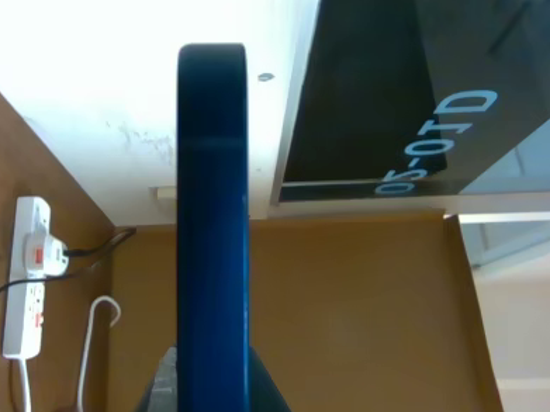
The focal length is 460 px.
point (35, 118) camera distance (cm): 59
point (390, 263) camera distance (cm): 106
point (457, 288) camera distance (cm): 106
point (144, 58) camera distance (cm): 50
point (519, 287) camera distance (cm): 225
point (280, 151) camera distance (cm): 78
